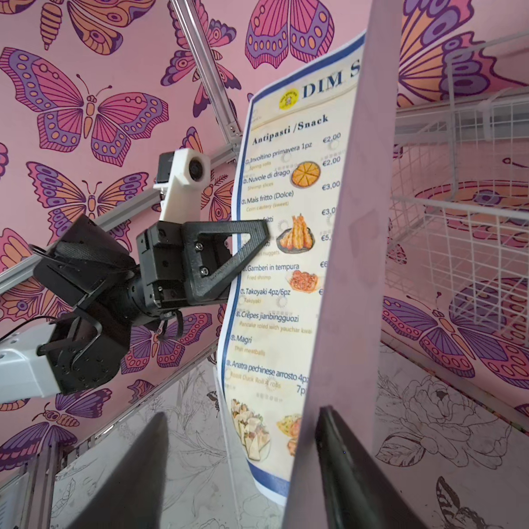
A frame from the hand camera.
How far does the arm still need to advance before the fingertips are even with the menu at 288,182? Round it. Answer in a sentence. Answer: Along the tool axis, the menu at 288,182 sits beyond the tool tip by 0.16 meters.
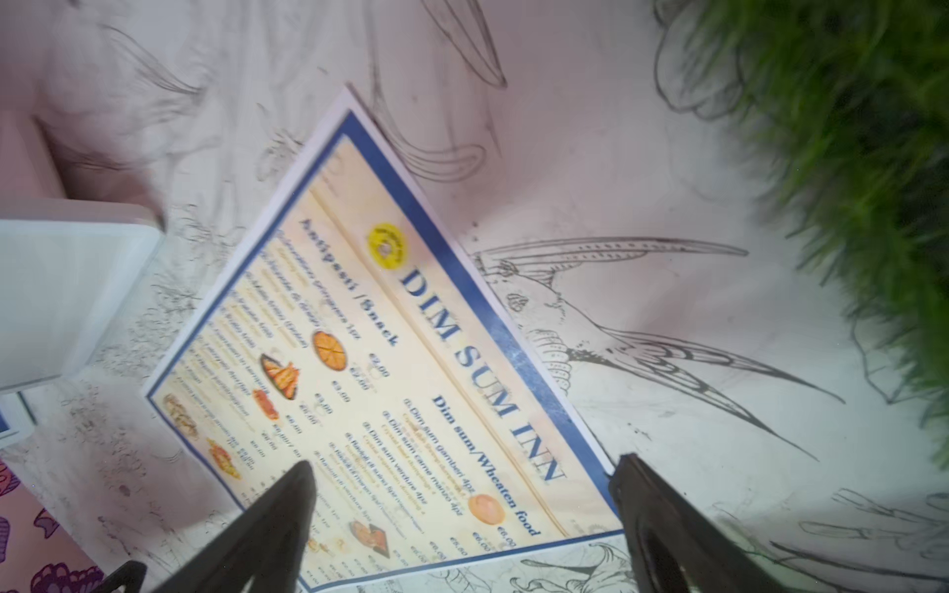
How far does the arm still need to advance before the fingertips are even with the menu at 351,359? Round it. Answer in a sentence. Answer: Along the tool axis, the menu at 351,359 sits beyond the tool tip by 0.07 meters.
